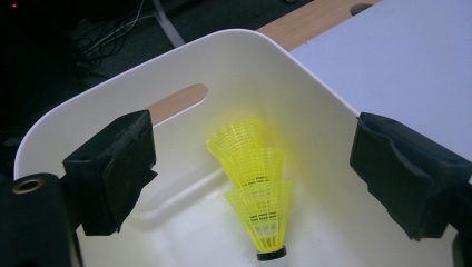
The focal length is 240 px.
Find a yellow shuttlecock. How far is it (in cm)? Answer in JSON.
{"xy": [253, 167], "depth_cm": 23.0}
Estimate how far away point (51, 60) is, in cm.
113.0
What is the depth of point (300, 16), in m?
0.443
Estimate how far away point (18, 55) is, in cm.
101.0
